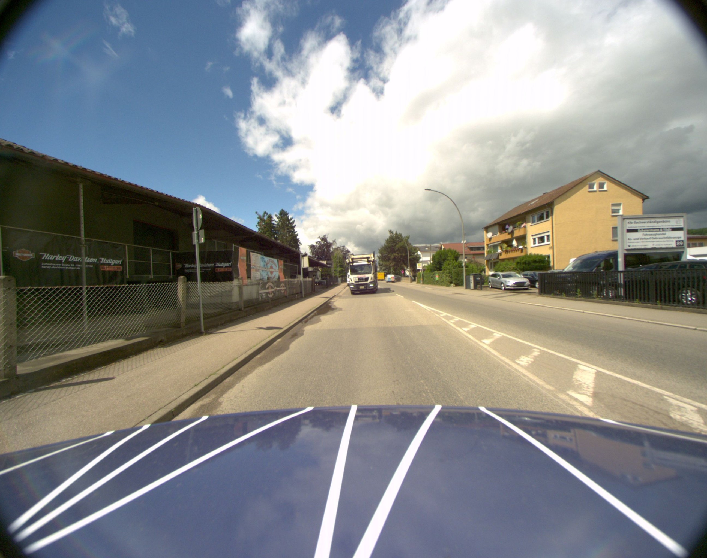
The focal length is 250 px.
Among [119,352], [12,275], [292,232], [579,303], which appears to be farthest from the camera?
[292,232]

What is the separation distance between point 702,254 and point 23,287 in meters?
42.7

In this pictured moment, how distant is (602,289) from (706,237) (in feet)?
150

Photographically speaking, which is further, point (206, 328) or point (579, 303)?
point (579, 303)

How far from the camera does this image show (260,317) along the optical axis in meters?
10.1

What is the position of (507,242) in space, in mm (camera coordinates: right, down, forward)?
(23729, -6054, 38518)

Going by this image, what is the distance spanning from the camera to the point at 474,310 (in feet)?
36.4

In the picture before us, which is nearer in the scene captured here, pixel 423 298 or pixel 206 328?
pixel 206 328

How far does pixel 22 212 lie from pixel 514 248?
4206 centimetres

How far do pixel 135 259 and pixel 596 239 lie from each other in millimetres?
40623

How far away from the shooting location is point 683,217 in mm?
10433

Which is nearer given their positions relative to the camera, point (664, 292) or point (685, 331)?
point (685, 331)

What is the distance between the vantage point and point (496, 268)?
35.6 m

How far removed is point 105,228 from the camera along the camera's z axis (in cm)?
947

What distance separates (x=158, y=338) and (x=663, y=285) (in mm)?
16098

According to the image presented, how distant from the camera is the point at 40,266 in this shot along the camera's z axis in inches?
245

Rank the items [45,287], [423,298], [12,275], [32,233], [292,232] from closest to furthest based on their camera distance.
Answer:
[12,275] → [45,287] → [32,233] → [423,298] → [292,232]

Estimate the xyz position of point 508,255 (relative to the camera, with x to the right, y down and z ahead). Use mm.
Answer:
(22355, -3853, 36230)

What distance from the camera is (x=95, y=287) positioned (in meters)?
7.44

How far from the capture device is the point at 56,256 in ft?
21.5

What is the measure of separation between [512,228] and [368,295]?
25.9m

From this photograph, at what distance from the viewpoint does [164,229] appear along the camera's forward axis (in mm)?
12435

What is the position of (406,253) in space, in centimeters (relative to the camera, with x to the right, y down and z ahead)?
(1178, -653, 5737)
